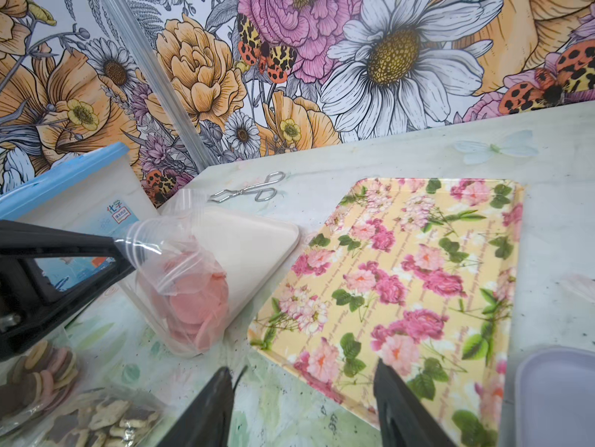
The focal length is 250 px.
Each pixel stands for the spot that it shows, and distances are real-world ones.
How far is point (122, 168) located from point (345, 336)?
494 mm
Roughly how far is point (60, 16) from point (103, 349) in the actual scene?
698 mm
Give me the depth of point (283, 352).
244 mm
How far is point (345, 336) from where the picture was taken?
233 mm
